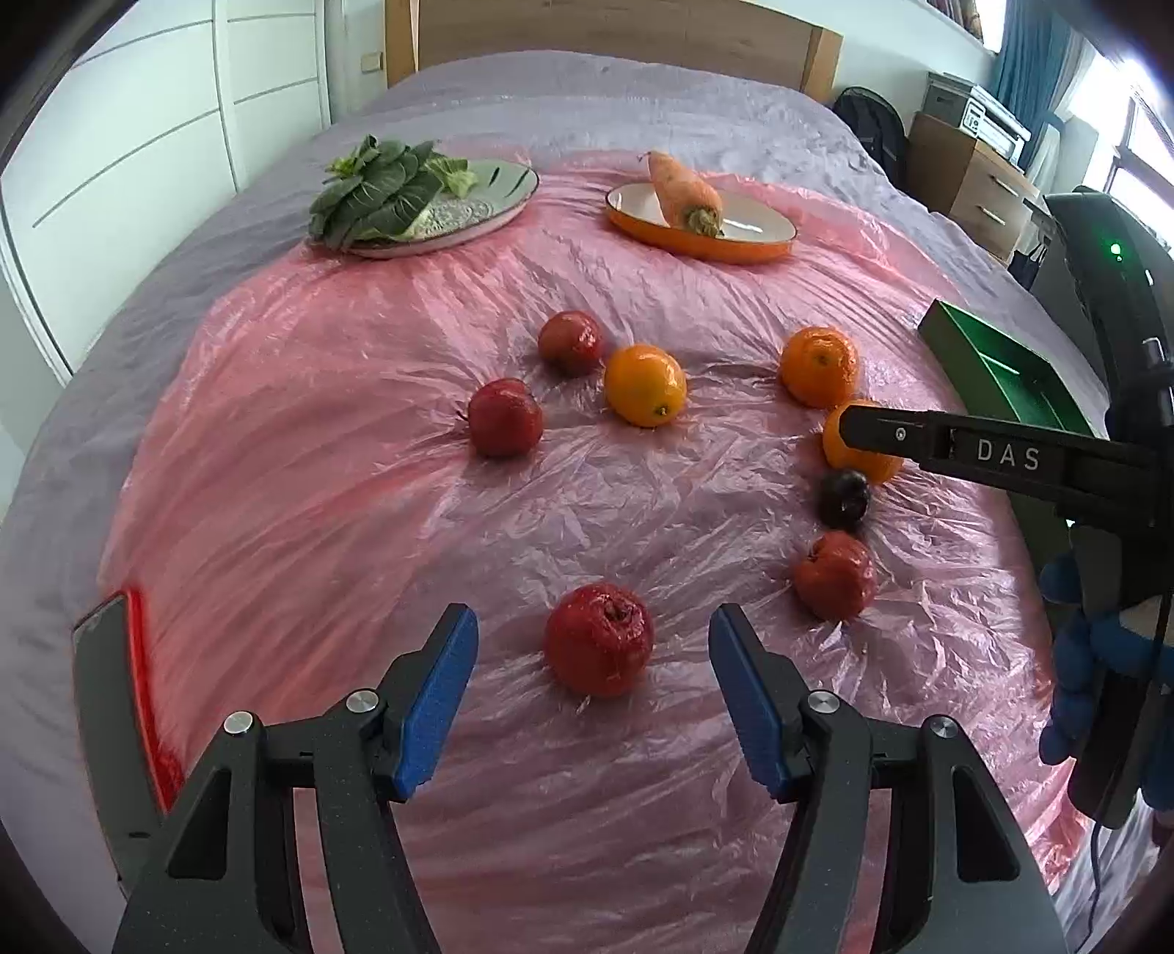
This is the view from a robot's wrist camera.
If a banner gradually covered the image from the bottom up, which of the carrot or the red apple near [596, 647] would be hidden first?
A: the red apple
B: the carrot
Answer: A
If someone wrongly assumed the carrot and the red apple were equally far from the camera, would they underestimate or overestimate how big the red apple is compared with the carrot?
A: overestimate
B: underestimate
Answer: A
